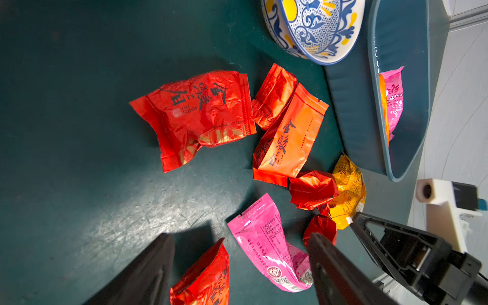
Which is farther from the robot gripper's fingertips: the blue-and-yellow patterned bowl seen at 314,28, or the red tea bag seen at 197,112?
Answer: The blue-and-yellow patterned bowl.
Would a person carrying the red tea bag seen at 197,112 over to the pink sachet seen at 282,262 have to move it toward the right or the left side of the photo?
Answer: Right.
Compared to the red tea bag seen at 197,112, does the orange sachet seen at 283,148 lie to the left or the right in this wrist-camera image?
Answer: Right.
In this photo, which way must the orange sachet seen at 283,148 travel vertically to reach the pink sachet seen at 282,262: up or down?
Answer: Down.
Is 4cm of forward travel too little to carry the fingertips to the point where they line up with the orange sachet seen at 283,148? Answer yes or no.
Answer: Yes.
